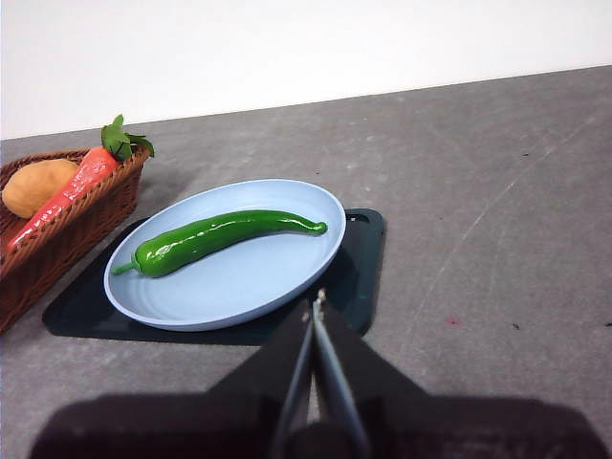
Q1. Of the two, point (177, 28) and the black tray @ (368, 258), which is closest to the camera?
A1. black tray @ (368, 258)

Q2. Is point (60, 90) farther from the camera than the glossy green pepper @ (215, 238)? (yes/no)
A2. yes

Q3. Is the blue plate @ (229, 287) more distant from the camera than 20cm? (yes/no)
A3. yes

